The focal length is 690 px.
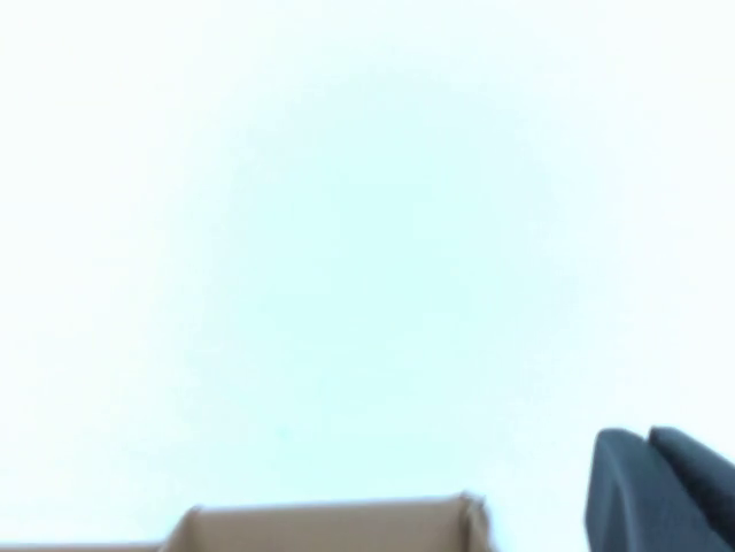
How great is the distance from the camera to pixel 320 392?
65.6 centimetres

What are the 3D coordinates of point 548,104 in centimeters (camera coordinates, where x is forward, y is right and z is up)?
(59.3, 15.5, 15.9)

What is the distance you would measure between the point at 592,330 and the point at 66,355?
48.7 cm

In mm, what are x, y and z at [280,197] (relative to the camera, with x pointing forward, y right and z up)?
(622, -75, 84)

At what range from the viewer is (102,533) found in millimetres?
691

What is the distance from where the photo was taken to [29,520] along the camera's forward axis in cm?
69.1

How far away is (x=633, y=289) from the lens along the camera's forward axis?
0.626 meters

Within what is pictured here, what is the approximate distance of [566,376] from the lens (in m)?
0.646

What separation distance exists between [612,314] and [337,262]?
0.254m

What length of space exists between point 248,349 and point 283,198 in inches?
5.67

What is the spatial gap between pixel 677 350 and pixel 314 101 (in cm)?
39.3

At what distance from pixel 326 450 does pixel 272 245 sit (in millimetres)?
202

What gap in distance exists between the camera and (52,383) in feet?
2.175

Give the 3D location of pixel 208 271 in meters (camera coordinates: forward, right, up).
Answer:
(0.637, -0.143, 0.018)

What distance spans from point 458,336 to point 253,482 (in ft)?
0.797

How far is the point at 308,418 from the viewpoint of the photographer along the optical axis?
0.661m

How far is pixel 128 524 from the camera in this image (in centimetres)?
68.8

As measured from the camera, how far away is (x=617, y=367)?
2.108 ft
